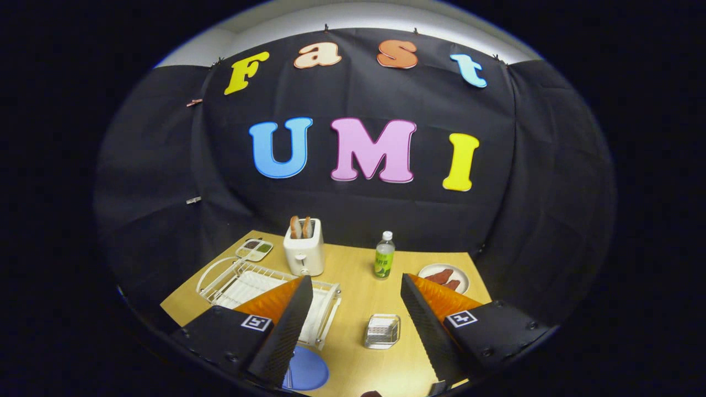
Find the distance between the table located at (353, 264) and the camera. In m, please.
About 0.683 m

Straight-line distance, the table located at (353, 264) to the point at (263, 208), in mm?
About 559 mm

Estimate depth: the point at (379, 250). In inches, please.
About 22.0 in

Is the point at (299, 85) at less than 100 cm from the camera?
Yes

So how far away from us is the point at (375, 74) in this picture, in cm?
About 58.4 cm

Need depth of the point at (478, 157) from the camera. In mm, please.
About 688 mm

